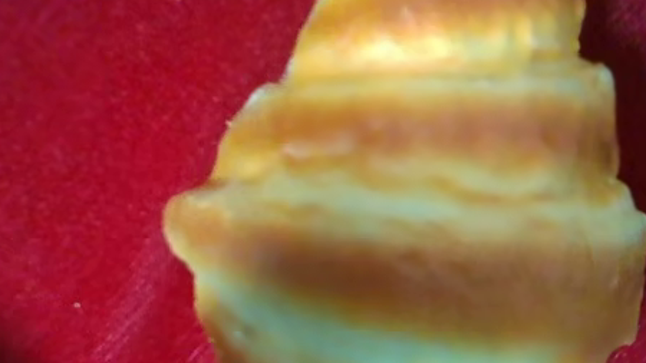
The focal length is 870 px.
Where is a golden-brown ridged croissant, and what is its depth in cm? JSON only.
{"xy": [409, 291], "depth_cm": 13.0}
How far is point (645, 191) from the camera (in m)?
0.17
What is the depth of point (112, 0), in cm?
16.9
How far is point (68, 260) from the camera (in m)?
0.19
